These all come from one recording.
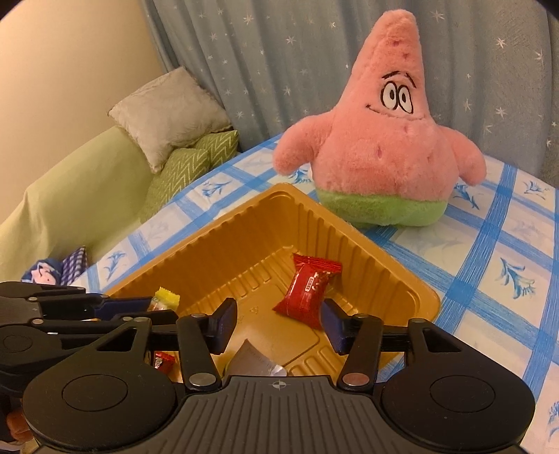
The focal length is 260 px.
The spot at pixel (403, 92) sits 20.8 cm from the camera.
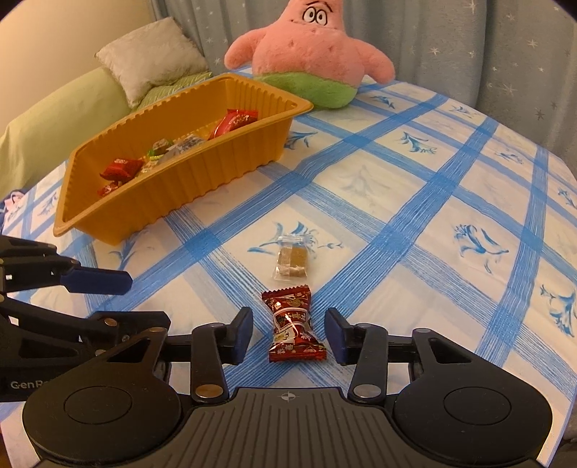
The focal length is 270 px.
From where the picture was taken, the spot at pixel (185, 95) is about 32.5 cm away.
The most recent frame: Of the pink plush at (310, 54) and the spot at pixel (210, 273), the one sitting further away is the pink plush at (310, 54).
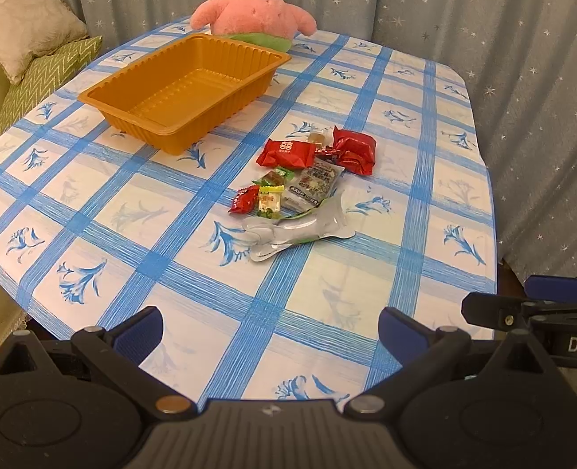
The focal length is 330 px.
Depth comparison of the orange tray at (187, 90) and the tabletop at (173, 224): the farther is the orange tray.
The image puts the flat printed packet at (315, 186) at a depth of 35.9 cm.
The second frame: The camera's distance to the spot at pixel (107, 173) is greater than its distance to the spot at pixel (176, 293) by 7.8 cm.
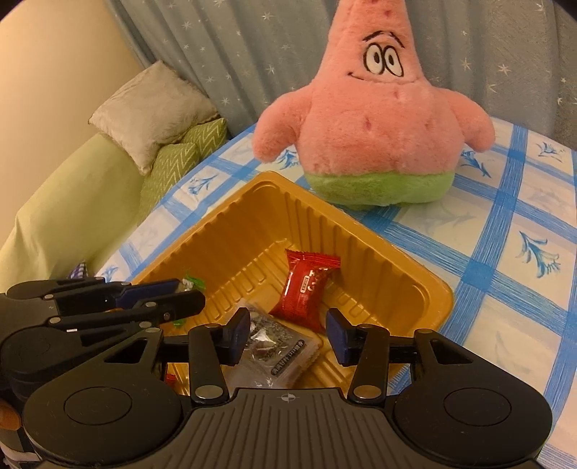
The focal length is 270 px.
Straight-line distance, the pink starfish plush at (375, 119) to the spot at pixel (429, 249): 12.7 cm.
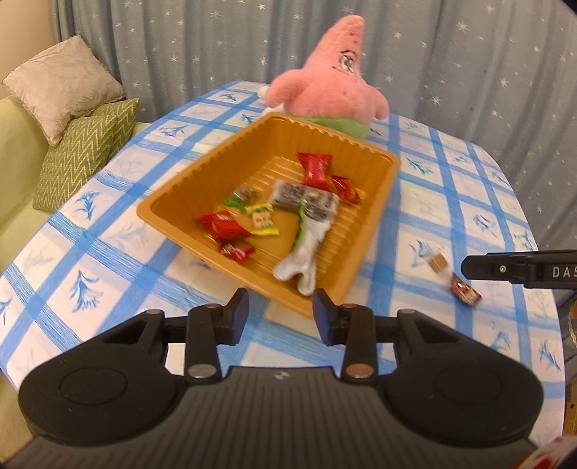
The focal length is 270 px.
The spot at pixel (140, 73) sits 85.5 cm from the camera.
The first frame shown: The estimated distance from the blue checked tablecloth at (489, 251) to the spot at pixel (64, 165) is 142.5 cm.
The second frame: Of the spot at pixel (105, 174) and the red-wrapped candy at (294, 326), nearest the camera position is the red-wrapped candy at (294, 326).
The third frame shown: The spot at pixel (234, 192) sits 37.1 cm from the camera.
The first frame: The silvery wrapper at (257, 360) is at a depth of 20.7 cm.
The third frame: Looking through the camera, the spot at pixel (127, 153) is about 40.3 cm away.
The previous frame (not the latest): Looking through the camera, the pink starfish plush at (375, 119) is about 17.9 cm away.
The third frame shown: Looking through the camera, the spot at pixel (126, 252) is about 30.9 cm away.
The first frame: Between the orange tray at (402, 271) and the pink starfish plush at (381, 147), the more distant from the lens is the pink starfish plush.
